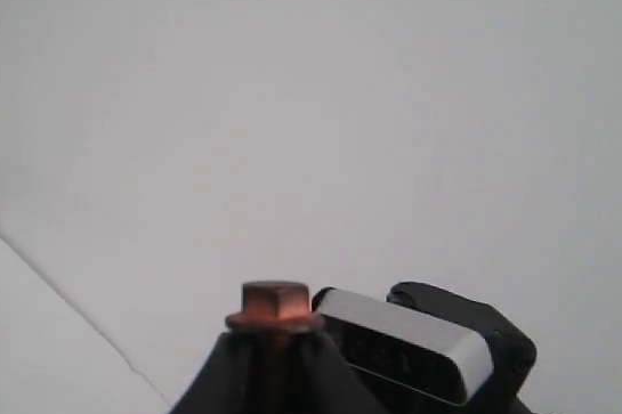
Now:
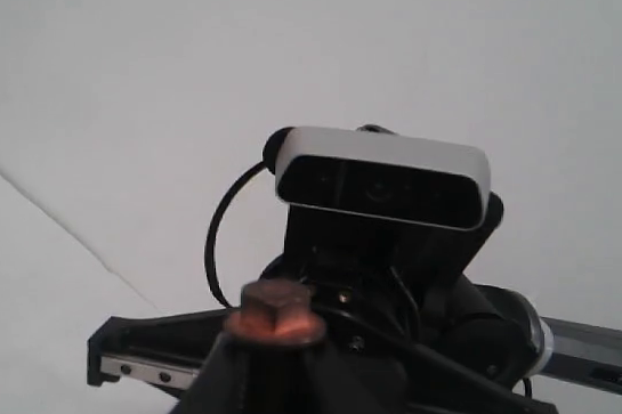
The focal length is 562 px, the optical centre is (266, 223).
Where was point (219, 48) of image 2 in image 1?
[249, 164]
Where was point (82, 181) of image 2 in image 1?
[115, 283]
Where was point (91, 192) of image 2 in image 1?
[123, 293]
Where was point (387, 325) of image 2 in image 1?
moved
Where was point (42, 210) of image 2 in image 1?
[75, 310]
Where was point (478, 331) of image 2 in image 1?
moved
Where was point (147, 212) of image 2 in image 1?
[175, 314]
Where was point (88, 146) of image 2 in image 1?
[123, 250]
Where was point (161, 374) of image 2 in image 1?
out of view
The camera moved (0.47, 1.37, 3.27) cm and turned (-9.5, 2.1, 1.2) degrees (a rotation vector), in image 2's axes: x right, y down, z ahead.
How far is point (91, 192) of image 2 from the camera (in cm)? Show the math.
Match in image 1: (123, 293)
Lens distortion: small
Corrected for the turn = (123, 293) rotated by (9.5, -2.1, -1.2) degrees = (102, 203)
Shift in x = 102 − 91 = 11 px
Pixels from centre = 102 − 266 = -164 px
Depth = (focal length × move right − pixels from centre × move ahead) / shift = (562 × 0.47 − (-164) × 3.27) / 11 = (264.14 − (-536.28)) / 11 = 800.42 / 11 = 72.8 cm
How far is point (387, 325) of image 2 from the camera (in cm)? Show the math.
Match in image 1: it moved, so can't triangulate
Depth ≈ 18.1 cm
